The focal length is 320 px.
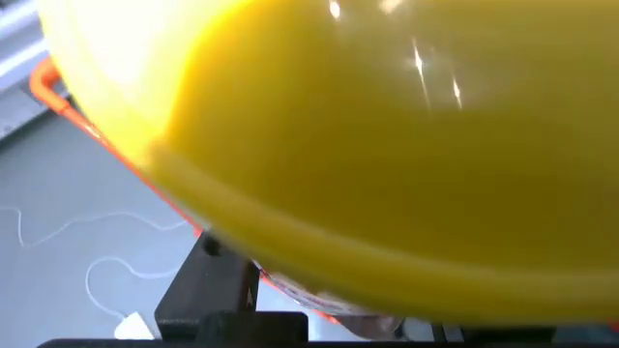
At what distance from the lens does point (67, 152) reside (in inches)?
51.38

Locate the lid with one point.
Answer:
[387, 145]

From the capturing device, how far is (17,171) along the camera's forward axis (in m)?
1.29

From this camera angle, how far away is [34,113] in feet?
4.32

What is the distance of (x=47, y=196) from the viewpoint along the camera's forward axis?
4.069 feet

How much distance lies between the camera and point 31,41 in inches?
44.13

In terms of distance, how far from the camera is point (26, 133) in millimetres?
1351

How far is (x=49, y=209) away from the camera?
1220 millimetres
